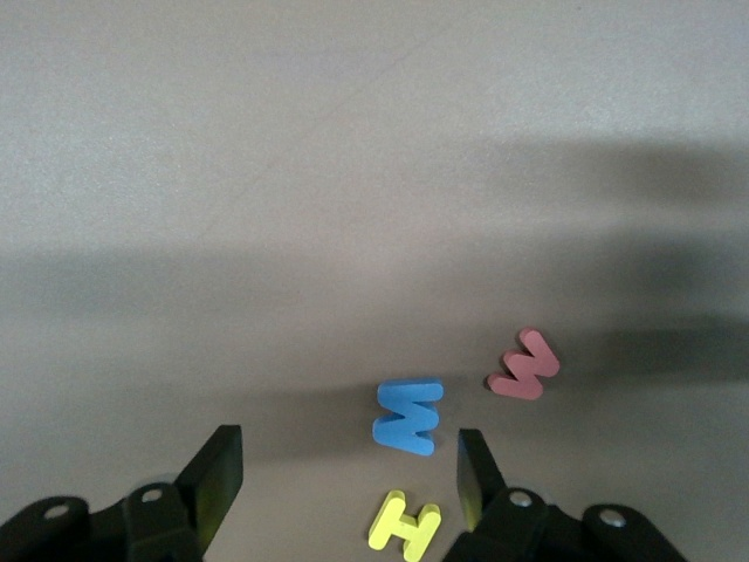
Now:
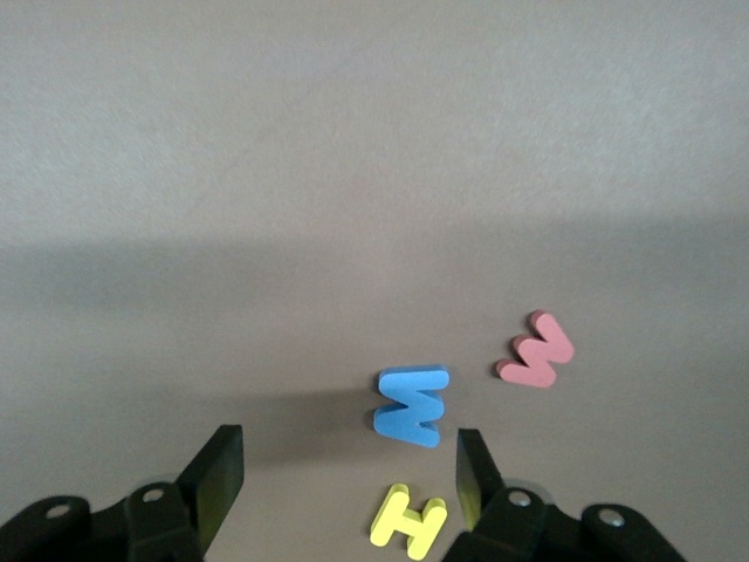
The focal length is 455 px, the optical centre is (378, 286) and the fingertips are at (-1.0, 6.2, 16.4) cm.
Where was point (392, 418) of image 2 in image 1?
[390, 427]
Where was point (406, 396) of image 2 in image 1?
[403, 407]
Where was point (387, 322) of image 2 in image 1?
[386, 337]
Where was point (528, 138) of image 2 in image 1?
[517, 169]
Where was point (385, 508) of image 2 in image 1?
[383, 513]
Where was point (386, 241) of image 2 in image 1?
[385, 263]
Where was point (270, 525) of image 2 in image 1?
[273, 528]
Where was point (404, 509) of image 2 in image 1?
[400, 515]
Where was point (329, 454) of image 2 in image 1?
[328, 460]
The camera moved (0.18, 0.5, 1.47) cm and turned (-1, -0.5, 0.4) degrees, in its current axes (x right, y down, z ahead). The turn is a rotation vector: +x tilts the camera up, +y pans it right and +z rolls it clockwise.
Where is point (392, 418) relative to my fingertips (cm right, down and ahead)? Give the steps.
Same point in image 1: (390, 427)
Lens distortion: small
Without the rotation = (390, 427) rotated by (1, 0.5, -0.4) degrees = (395, 418)
Disparity in x = 395 - 392 = 3 px, too small to triangulate
Estimated depth ≈ 20.9 cm
Right of the camera = (x - centre x) × depth / focal length = (392 - 378) × 20.9 / 455 = 0.6 cm
Down from the camera = (y - centre y) × depth / focal length = (418 - 286) × 20.9 / 455 = 6.1 cm
Offset = (right, down, depth) - fingertips = (0.6, 6.1, 20.9) - (-1.0, 6.2, 16.4) = (1.6, -0.1, 4.5) cm
Between the fingers? no
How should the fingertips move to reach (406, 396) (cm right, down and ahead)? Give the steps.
Same point in image 1: (403, 407)
Lens distortion: small
Without the rotation = (403, 407) rotated by (1, 0.5, -0.4) degrees = (408, 398)
Disparity in x = 408 - 406 = 2 px, too small to triangulate
Estimated depth ≈ 20.7 cm
Right of the camera = (x - centre x) × depth / focal length = (406 - 378) × 20.7 / 455 = 1.3 cm
Down from the camera = (y - centre y) × depth / focal length = (396 - 286) × 20.7 / 455 = 5.0 cm
Offset = (right, down, depth) - fingertips = (1.3, 5.0, 20.7) - (-1.0, 6.2, 16.4) = (2.3, -1.2, 4.3) cm
Between the fingers? no
